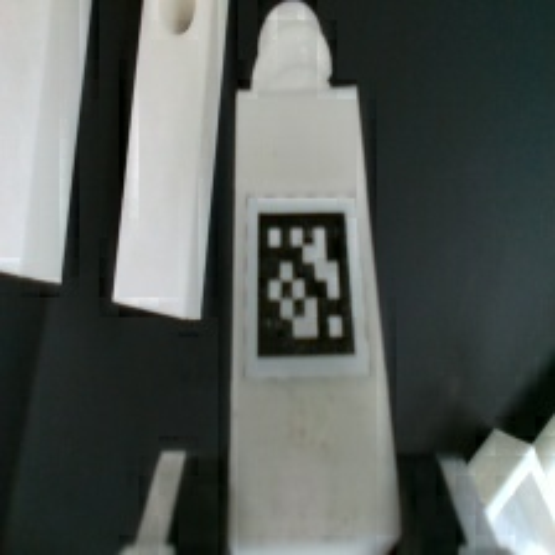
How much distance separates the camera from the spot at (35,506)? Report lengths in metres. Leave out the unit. 0.189
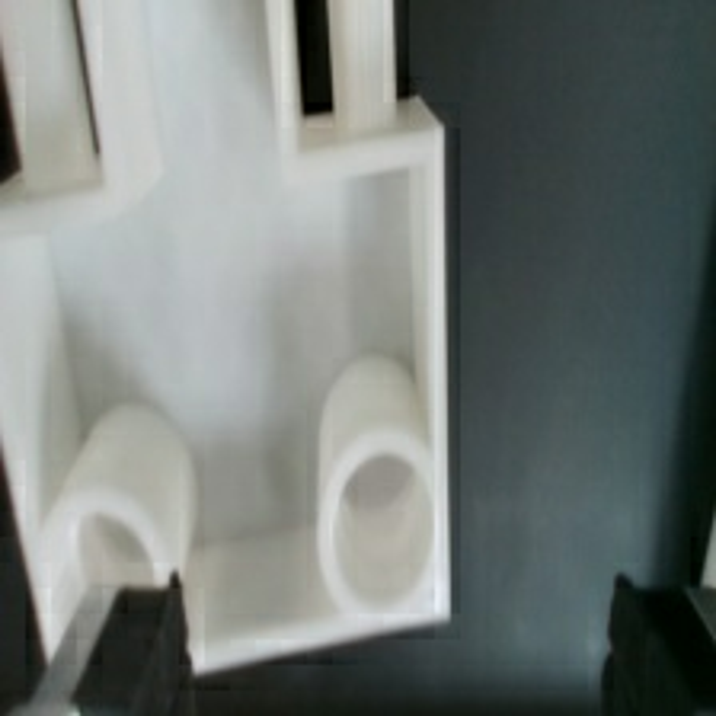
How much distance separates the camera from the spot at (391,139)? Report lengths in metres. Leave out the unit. 0.105
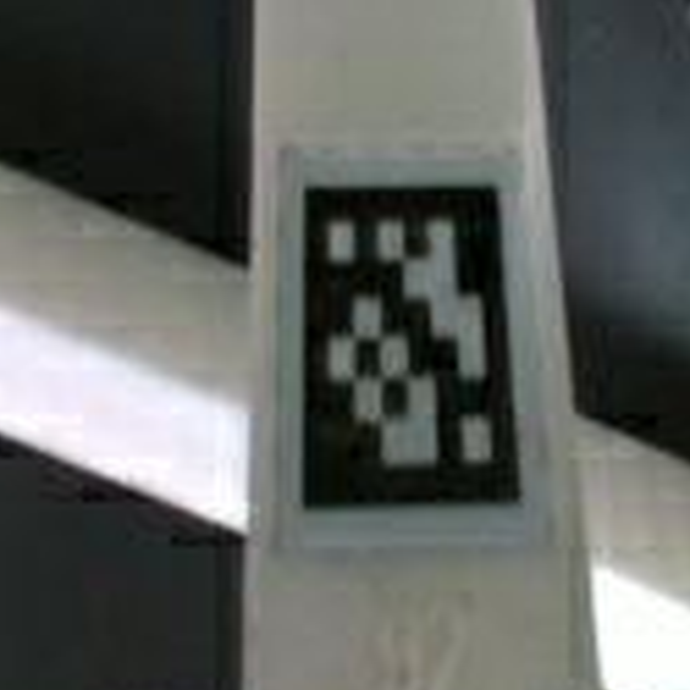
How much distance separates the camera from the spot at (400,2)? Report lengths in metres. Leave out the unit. 0.087
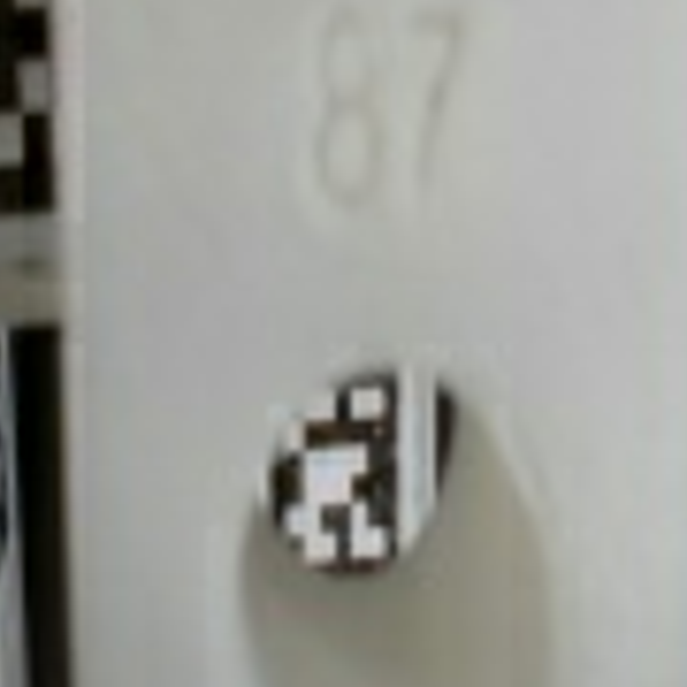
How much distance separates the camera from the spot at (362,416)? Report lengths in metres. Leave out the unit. 0.190
